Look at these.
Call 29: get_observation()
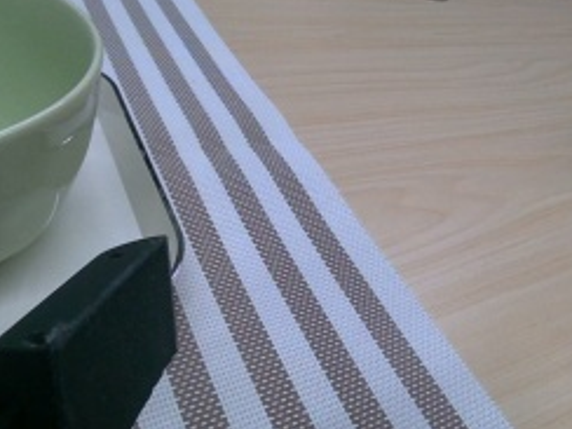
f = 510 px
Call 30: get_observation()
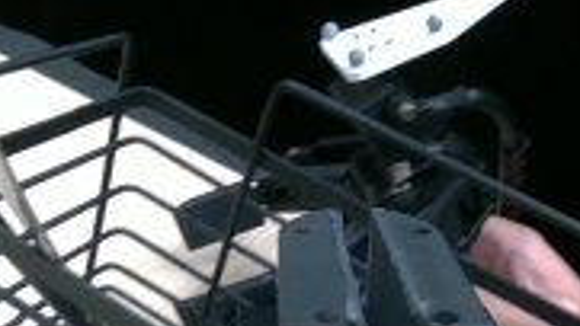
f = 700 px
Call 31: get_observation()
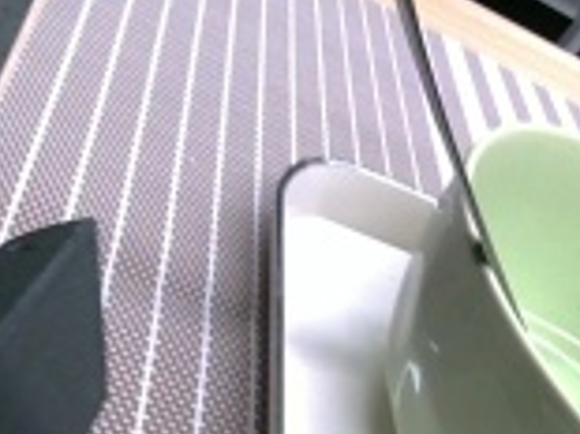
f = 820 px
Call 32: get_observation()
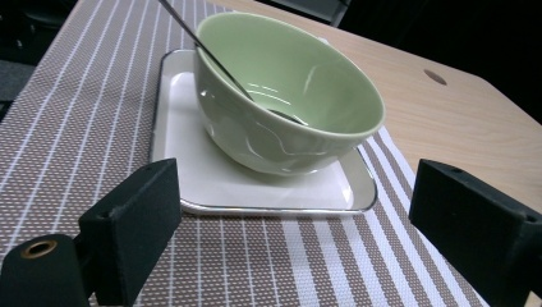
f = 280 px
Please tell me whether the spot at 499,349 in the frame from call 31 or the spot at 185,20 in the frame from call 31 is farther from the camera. spot at 185,20 in the frame from call 31
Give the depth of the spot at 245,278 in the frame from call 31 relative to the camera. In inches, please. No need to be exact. 9
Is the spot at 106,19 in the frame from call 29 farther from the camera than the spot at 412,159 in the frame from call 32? yes
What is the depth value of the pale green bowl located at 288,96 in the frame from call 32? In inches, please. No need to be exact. 9
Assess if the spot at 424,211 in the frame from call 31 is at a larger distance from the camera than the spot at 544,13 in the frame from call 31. no
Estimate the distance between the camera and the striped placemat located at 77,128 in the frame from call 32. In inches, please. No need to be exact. 6
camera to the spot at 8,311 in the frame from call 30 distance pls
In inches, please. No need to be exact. 11
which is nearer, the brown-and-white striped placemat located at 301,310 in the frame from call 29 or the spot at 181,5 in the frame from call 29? brown-and-white striped placemat located at 301,310 in the frame from call 29
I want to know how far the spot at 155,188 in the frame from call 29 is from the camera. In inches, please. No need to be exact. 7
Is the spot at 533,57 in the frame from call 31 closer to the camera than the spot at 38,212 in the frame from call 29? no
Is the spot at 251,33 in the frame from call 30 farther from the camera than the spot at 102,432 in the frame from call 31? yes
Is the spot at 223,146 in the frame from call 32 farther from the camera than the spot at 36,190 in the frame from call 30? no
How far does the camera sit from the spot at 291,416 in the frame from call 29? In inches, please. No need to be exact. 6
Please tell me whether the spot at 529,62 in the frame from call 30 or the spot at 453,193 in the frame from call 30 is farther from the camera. spot at 529,62 in the frame from call 30
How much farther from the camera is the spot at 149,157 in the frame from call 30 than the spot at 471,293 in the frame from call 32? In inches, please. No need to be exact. 9
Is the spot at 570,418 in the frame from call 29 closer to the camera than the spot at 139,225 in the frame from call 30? yes
